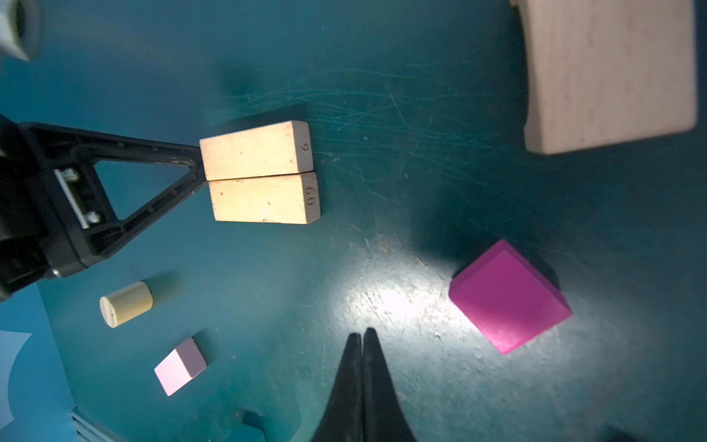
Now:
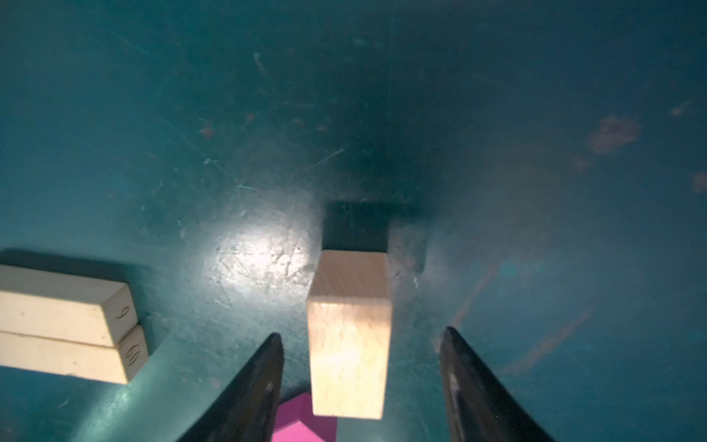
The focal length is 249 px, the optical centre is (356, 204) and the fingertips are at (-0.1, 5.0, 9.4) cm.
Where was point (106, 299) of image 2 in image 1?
[295, 121]
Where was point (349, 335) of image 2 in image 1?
out of view
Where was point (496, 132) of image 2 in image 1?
out of view
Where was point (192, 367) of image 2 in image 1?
[360, 223]
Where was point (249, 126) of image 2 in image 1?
out of view
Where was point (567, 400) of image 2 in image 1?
out of view
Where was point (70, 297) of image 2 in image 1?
[271, 126]
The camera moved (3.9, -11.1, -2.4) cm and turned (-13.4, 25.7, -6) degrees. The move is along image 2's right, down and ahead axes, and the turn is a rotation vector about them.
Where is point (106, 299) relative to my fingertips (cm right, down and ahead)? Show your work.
Same point in image 1: (295, 121)
Lens distortion: small
With the camera's turn undone = (295, 121) rotated by (13.4, -25.7, 6) degrees = (148, -3)
Disparity in y = -3 - 299 = -302 px
Pixels from centre = -3 - 204 = -207 px
Depth = (focal length * move down - pixels from centre * move ahead) / disparity = (249 * (-11.1) - (-207) * (-2.4)) / (-302) = (-2763.9 - 496.8) / (-302) = -3260.7 / (-302) = 10.8 cm
Right of the camera ≈ -10.9 cm
Down from the camera ≈ 3.9 cm
Offset = (right, down, depth) - fingertips = (-10.9, 3.9, 10.8) - (-0.1, 5.0, 9.4) = (-10.8, -1.1, 1.4) cm
Is that point where the fingertips would close? no
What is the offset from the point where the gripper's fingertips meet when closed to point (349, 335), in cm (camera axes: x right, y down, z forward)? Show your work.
Same point in image 1: out of view, so can't triangulate
Depth ≈ 8.9 cm
Right of the camera ≈ -0.2 cm
Down from the camera ≈ 4.4 cm
Offset = (right, down, depth) - fingertips = (-0.2, 4.4, 8.9) - (-0.1, 5.0, 9.4) = (-0.1, -0.6, -0.5) cm
Is that point where the fingertips would close? yes
